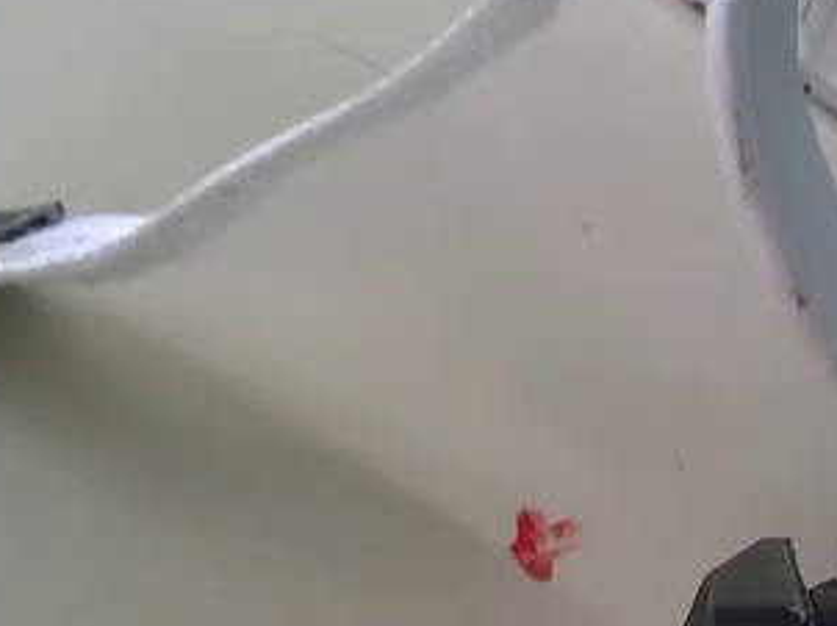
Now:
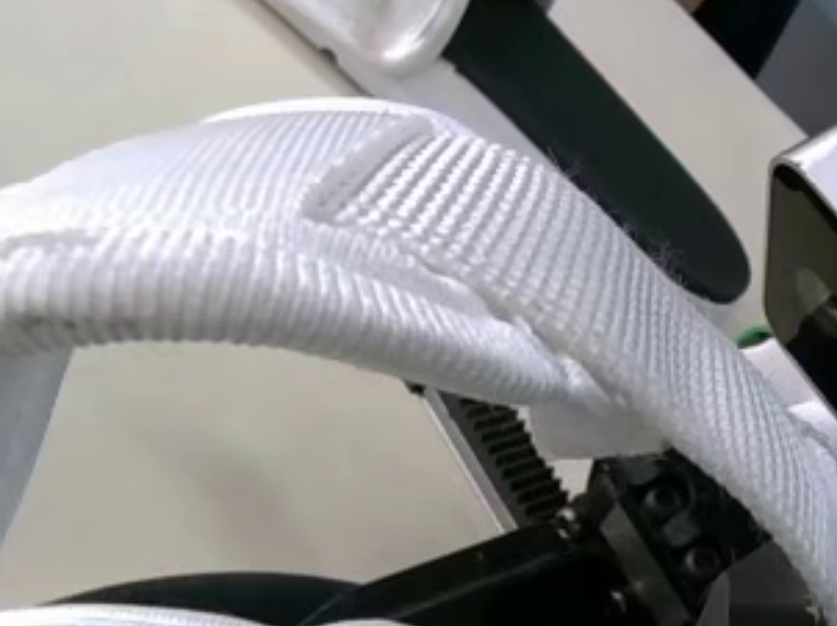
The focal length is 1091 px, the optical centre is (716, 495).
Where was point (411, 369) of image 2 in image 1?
moved
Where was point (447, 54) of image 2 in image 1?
out of view
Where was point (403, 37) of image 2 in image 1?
out of view
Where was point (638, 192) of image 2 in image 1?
out of view
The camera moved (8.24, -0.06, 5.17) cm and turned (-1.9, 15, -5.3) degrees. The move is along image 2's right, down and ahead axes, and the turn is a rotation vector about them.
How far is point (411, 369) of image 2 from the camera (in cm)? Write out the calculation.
In image 1: it moved, so can't triangulate
Estimated depth ≈ 6.5 cm
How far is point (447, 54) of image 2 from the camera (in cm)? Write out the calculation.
In image 1: out of view, so can't triangulate
Estimated depth ≈ 29.9 cm
